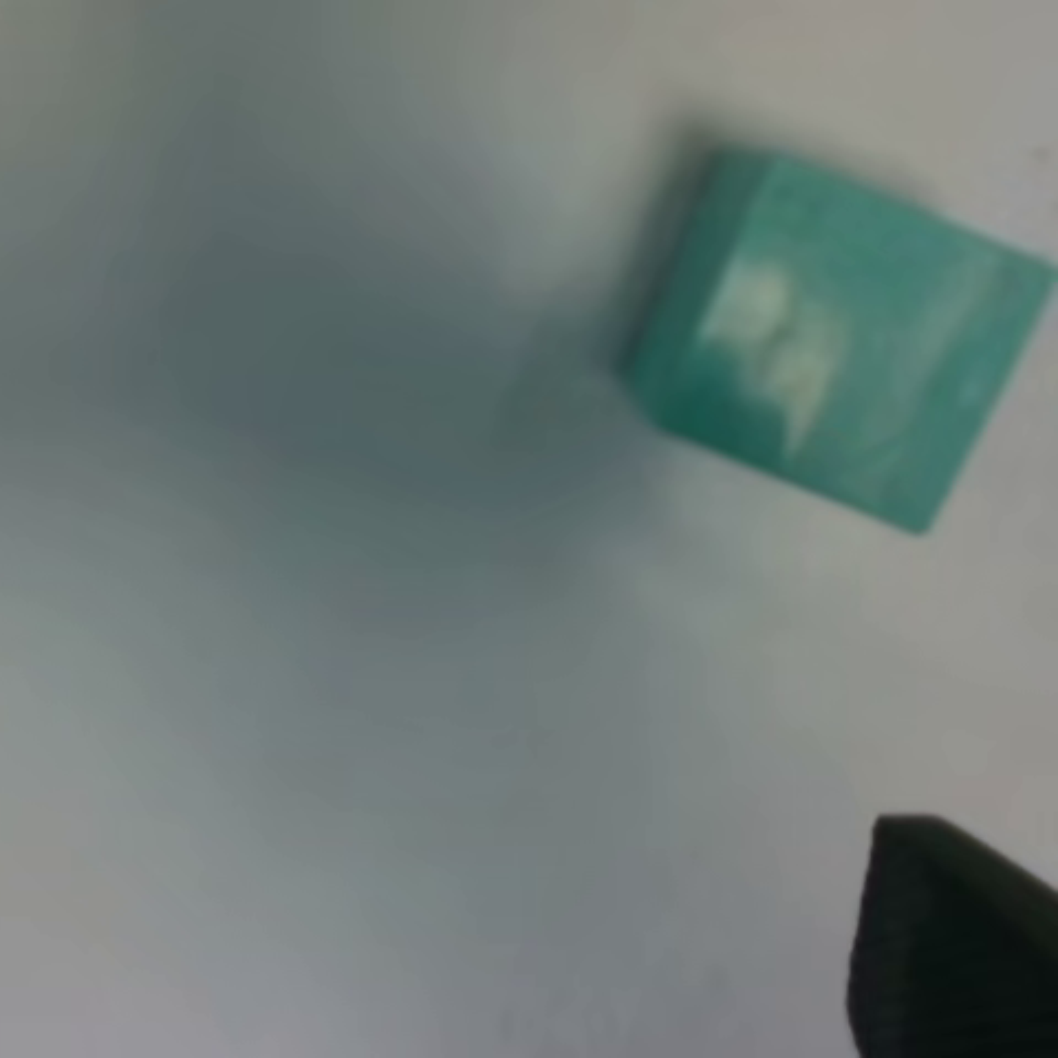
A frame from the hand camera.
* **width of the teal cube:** 0.049 meters
